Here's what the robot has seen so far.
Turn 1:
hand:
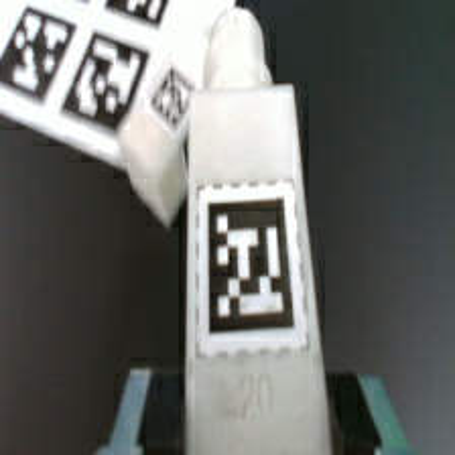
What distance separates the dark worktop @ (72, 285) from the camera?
From the lens, the dark worktop @ (72, 285) is about 18.2 cm away.
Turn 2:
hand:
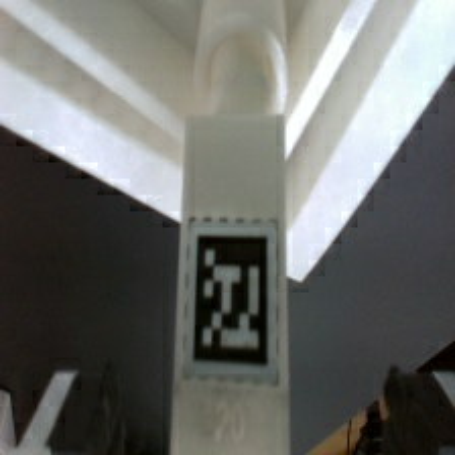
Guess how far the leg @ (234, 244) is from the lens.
The leg @ (234, 244) sits 9.1 cm from the camera.
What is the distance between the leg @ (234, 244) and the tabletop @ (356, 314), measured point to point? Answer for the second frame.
The Euclidean distance from the leg @ (234, 244) to the tabletop @ (356, 314) measures 16.8 cm.
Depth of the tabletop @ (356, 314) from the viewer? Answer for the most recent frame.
Relative to the camera, the tabletop @ (356, 314) sits at a depth of 23.0 cm.
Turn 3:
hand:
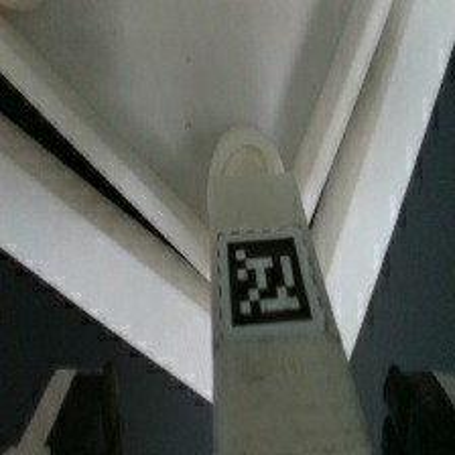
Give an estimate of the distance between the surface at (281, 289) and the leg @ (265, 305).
The distance from the surface at (281, 289) to the leg @ (265, 305) is 0.6 cm.
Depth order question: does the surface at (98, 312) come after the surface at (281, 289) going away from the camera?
Yes
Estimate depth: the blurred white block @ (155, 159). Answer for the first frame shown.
The blurred white block @ (155, 159) appears at a camera distance of 16.7 cm.
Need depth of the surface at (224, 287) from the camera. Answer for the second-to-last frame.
From the look of it, the surface at (224, 287) is 8.9 cm from the camera.
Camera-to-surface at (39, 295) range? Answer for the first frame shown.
The surface at (39, 295) appears at a camera distance of 18.0 cm.
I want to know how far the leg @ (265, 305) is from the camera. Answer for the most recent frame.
The estimated depth of the leg @ (265, 305) from the camera is 8.1 cm.
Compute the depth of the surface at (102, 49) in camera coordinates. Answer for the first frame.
The estimated depth of the surface at (102, 49) from the camera is 22.5 cm.
